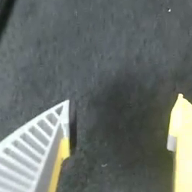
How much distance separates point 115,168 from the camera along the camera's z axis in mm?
156

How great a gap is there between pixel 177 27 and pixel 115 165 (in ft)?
0.214

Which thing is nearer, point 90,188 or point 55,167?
point 55,167

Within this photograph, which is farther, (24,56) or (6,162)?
(24,56)

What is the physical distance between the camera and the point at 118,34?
0.479 ft

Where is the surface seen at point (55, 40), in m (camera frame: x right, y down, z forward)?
(-0.017, -0.023, 0.146)

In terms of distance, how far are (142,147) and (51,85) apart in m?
0.047

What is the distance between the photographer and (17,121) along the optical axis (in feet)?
0.495

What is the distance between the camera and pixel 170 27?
0.146 meters

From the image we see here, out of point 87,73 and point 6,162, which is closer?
point 6,162

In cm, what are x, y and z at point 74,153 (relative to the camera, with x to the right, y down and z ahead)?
(-0.9, 2.5, 15.4)

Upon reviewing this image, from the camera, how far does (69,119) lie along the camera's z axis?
121 mm

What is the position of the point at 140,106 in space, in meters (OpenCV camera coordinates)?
(0.019, 0.005, 0.152)

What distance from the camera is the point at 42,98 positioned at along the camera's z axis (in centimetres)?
14.9

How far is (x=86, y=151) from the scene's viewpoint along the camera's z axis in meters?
0.154

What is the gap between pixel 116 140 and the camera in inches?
6.05

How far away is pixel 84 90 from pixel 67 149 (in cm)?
3.8

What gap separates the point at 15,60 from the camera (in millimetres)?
146

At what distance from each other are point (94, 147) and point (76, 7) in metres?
0.061
